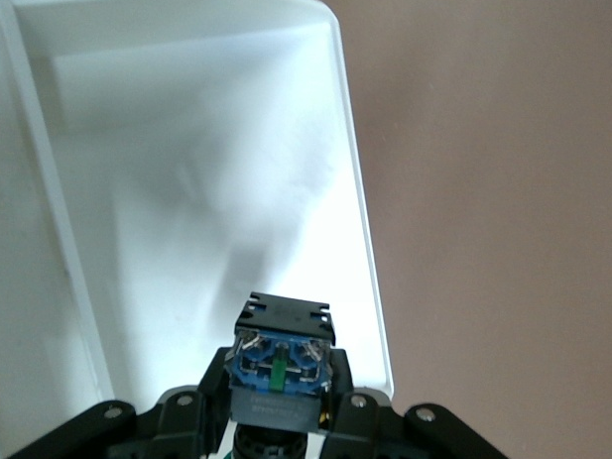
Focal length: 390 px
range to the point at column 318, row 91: 261 millimeters.
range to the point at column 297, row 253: 265 millimeters.
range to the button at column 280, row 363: 127 millimeters.
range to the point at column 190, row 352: 257 millimeters.
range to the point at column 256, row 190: 257 millimeters.
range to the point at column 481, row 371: 367 millimeters.
